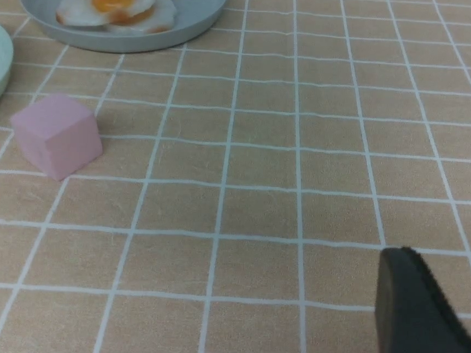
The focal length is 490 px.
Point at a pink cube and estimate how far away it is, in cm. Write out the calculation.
Position in the image: (57, 134)
Opposite edges: (24, 155), (93, 113)
Size in the image = sqrt((93 - 24)^2 + (155 - 113)^2) = 81 px
Physical size ≈ 5.2 cm
Depth = focal length * physical size / size in the image = 490 * 5.2 / 81 = 31.5 cm
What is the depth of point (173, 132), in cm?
34.5
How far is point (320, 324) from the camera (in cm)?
24.5
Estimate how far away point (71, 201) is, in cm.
29.4
